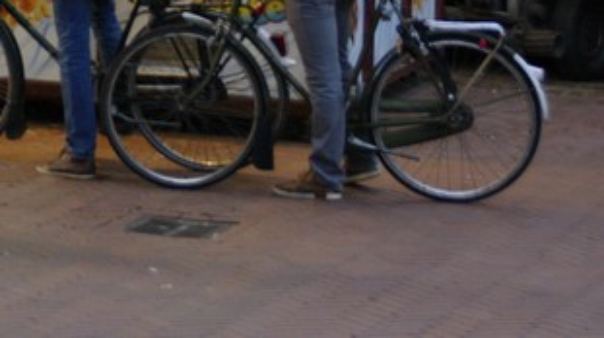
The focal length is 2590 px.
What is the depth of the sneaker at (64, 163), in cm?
1119.2
